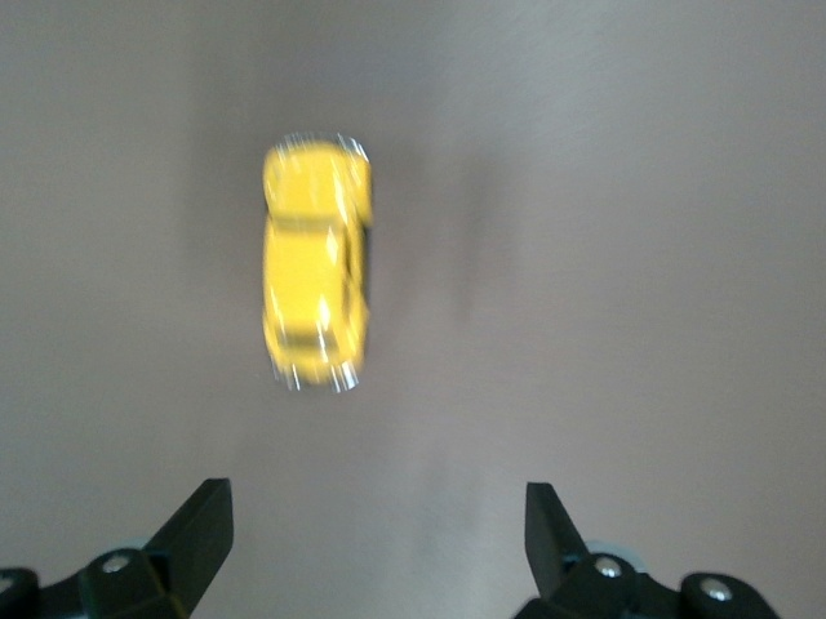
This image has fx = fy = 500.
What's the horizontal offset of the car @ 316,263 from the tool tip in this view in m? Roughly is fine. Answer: 0.03 left
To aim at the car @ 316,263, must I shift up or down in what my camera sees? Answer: up
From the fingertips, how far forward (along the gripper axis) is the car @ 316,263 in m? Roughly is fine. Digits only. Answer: 0.04
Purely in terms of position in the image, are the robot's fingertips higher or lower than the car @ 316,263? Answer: lower
